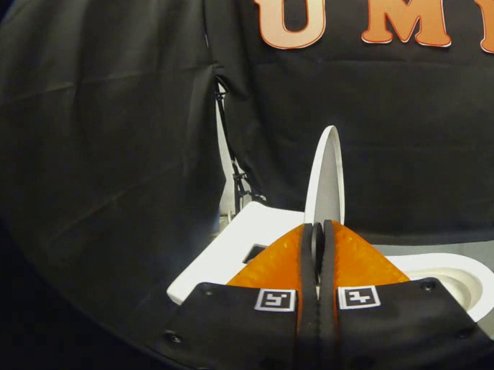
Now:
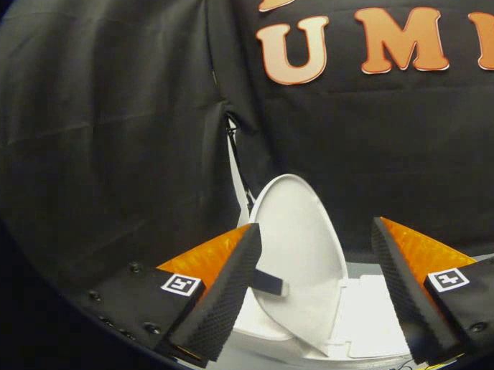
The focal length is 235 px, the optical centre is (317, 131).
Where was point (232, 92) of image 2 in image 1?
[224, 56]
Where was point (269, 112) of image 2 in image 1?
[261, 78]
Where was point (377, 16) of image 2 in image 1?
out of view
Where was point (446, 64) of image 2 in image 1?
[448, 42]
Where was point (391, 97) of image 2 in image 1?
[390, 69]
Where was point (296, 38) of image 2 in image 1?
[295, 3]
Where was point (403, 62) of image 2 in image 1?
[405, 35]
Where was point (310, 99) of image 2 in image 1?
[305, 65]
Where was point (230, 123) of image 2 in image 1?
[220, 88]
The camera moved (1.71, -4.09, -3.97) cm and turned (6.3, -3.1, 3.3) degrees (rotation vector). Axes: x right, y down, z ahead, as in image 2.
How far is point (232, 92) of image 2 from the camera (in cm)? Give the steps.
In image 1: (224, 56)
Lens distortion: too large to triangulate
Estimated depth ≈ 104.1 cm
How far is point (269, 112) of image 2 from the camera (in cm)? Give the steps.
In image 1: (261, 78)
Lens distortion: too large to triangulate
Estimated depth ≈ 107.5 cm
